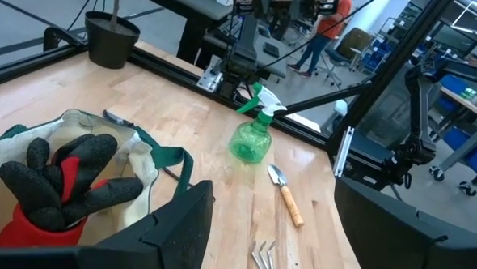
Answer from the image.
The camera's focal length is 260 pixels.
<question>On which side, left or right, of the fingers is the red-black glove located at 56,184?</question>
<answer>Left.</answer>
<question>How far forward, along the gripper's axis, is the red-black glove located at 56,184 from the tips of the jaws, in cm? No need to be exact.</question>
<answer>10cm.</answer>
